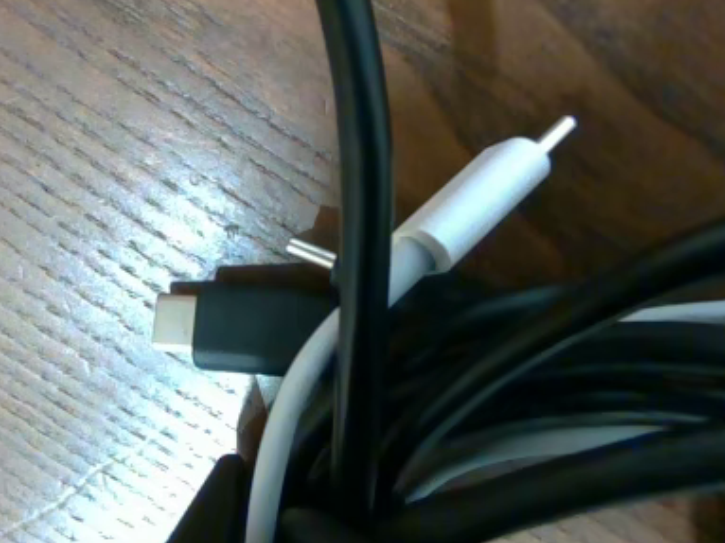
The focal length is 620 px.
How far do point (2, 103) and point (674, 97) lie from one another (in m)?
0.086

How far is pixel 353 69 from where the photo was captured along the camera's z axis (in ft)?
0.211

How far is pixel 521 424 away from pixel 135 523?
0.222 ft

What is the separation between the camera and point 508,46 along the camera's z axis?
74 millimetres

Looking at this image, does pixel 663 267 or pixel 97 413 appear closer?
pixel 663 267

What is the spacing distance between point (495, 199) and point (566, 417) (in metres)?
0.030

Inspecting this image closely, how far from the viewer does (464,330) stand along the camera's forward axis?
0.079m

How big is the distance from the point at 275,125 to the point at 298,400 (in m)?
0.035

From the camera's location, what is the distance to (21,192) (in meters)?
0.084

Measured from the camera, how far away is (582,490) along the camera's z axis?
6.5cm

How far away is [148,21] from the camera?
0.076m

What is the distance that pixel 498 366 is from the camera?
7.4 cm

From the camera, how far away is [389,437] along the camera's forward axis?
0.078m

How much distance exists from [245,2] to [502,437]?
6.4 cm

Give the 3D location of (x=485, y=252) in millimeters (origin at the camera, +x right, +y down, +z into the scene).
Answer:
(16, -2, 83)

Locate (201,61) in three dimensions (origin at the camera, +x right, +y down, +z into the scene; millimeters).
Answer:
(-21, -27, 77)

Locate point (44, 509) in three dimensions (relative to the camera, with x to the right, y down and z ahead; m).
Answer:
(-0.056, 0.042, 0.103)

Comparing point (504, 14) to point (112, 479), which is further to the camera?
point (112, 479)

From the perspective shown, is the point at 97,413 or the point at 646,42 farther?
the point at 97,413

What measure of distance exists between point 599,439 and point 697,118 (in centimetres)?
4.1

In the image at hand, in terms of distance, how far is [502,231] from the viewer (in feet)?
0.268
